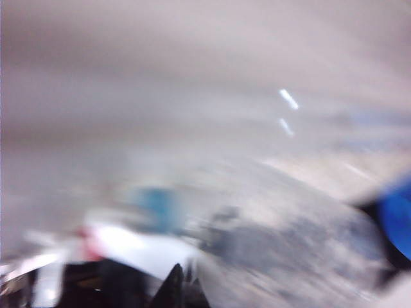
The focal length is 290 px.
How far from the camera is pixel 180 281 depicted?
0.291 feet

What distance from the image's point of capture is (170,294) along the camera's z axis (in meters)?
0.081

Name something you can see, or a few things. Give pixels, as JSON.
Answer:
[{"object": "cold water outlet", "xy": [158, 206]}]

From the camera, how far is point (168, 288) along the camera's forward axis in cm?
8.3
